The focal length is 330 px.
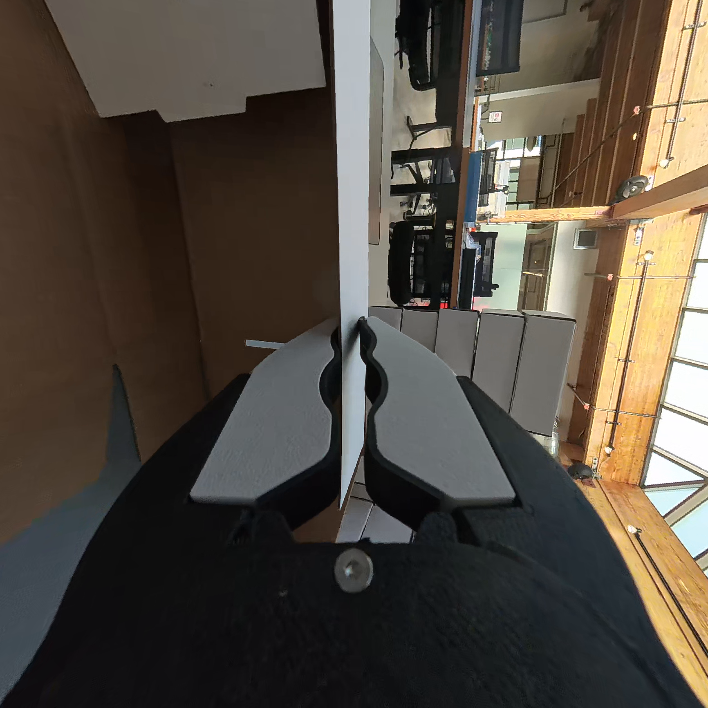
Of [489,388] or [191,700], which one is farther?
[489,388]

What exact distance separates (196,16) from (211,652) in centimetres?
15.3

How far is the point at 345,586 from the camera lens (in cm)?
5.2

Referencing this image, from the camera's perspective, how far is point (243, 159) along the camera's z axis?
0.146 m

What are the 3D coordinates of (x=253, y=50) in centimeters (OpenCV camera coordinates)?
(-3.1, -9.5, 9.9)

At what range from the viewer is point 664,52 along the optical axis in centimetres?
455.4

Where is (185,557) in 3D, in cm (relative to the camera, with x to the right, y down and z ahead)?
(-2.8, 3.3, 5.6)

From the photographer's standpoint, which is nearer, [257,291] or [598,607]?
[598,607]

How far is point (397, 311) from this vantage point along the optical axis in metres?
0.498

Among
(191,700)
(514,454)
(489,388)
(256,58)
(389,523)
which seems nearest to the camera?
(191,700)

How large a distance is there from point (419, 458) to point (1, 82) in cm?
17.0

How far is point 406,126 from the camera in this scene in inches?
143.19

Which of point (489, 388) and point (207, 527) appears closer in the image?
point (207, 527)

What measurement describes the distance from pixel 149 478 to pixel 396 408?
56 mm

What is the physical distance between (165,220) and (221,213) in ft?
0.093

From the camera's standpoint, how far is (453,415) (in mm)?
83

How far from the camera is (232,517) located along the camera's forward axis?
0.062 meters

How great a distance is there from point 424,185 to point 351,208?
1.981 meters

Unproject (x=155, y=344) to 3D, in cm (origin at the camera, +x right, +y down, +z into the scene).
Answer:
(-10.0, -0.5, 16.6)

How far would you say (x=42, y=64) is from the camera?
110 millimetres

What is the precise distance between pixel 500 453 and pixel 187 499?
6.5cm

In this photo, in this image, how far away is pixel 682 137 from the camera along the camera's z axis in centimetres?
475.8

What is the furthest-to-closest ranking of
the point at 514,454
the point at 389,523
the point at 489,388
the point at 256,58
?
1. the point at 489,388
2. the point at 389,523
3. the point at 256,58
4. the point at 514,454
